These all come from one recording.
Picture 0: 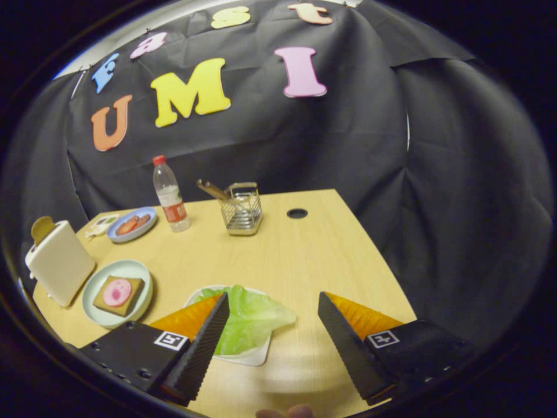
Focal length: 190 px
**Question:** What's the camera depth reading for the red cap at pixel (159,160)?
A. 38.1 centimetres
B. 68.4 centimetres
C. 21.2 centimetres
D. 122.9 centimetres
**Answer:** A

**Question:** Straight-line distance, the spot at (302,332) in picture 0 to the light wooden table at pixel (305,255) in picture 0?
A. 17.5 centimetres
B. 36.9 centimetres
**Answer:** A

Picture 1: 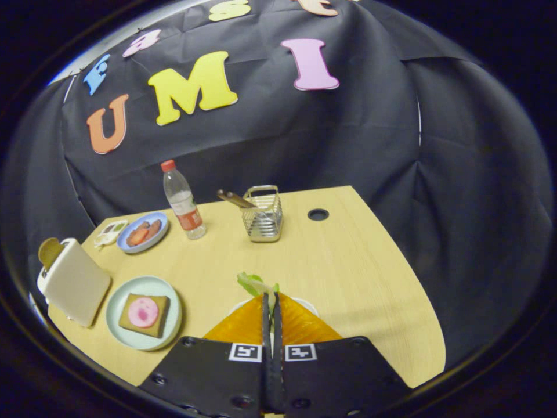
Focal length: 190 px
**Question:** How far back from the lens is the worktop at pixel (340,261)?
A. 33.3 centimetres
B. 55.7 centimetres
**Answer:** A

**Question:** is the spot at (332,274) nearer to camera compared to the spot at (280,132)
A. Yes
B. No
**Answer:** A

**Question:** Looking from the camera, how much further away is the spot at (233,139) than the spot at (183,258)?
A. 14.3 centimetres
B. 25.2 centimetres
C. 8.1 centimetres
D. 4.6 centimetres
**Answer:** B

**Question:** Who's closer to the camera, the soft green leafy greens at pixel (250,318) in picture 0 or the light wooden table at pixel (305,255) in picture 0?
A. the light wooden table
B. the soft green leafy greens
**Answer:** B

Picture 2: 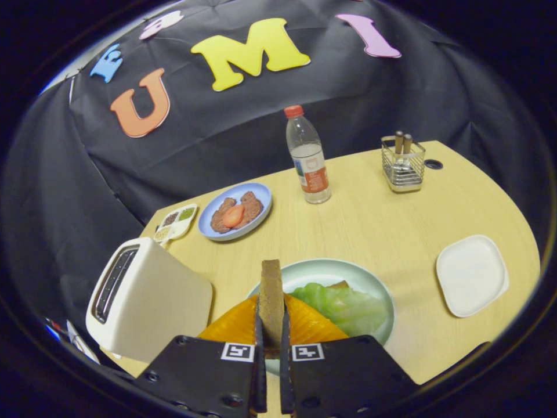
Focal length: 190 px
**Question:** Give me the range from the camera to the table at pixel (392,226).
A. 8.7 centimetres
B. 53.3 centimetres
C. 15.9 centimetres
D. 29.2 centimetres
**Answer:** D

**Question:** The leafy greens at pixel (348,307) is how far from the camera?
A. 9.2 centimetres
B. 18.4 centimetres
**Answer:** B

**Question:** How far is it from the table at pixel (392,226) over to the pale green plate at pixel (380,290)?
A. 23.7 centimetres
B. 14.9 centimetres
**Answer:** B

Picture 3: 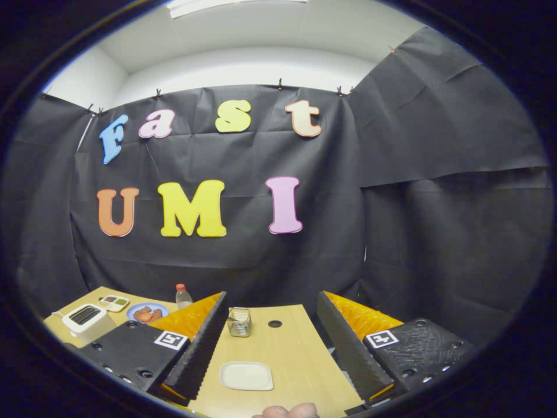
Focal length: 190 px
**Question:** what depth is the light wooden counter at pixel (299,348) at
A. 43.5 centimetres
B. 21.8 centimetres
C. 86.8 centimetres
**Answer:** A

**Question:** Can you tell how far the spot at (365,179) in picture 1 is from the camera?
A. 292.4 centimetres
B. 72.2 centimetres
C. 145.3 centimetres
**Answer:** B

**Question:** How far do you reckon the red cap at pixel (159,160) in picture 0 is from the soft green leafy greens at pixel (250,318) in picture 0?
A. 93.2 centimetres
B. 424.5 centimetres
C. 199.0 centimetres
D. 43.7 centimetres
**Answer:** D

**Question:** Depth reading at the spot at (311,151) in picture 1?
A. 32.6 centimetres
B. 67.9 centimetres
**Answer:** B

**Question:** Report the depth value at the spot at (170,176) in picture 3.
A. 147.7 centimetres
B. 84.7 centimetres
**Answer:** B

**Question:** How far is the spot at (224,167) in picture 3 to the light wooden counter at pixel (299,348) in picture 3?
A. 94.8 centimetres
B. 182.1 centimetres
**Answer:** A

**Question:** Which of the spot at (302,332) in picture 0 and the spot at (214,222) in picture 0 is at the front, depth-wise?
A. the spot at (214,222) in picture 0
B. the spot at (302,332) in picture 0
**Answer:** B

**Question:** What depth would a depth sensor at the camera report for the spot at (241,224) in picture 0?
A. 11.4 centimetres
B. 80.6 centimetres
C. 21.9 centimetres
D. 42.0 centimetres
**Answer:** D

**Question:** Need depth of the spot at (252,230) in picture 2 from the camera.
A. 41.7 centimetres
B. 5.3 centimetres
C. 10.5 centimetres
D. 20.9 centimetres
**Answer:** A

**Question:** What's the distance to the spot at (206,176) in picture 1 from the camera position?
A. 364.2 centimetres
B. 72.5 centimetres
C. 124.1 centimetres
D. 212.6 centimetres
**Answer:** B

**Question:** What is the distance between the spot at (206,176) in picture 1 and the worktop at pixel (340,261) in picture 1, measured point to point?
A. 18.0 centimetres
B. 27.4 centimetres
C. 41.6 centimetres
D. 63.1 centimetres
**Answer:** D

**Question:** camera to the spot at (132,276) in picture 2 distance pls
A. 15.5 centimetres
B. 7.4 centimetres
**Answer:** A

